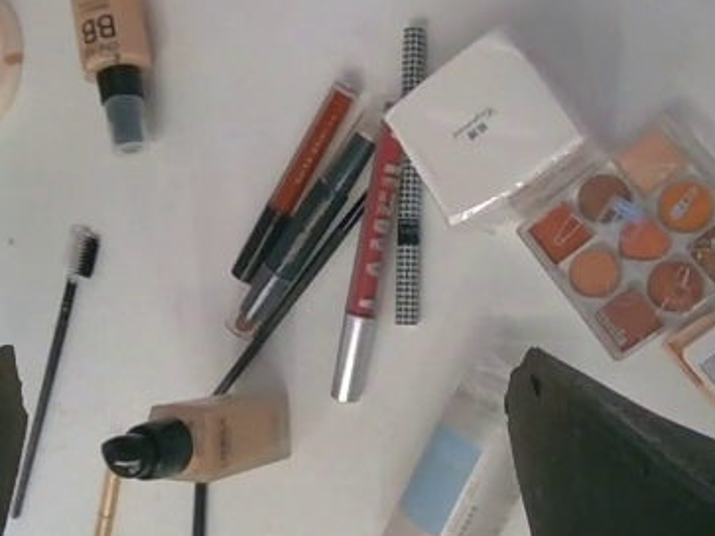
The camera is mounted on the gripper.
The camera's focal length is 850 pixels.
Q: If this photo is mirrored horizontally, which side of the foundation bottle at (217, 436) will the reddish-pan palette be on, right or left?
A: left
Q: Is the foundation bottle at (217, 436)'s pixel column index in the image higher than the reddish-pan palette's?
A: no
